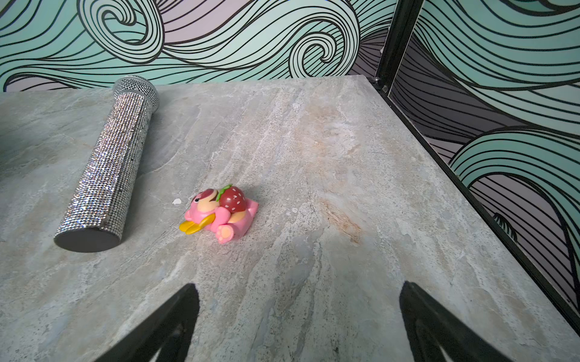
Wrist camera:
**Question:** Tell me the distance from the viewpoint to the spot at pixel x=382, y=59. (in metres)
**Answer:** about 0.445m

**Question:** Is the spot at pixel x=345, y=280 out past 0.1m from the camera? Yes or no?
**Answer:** yes

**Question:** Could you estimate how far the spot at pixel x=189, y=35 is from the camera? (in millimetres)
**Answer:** about 353mm

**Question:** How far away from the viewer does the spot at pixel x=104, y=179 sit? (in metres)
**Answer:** about 0.187m

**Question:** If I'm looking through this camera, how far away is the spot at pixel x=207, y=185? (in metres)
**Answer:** about 0.223m

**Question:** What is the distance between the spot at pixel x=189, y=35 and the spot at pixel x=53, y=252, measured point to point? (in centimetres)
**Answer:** about 34.4cm

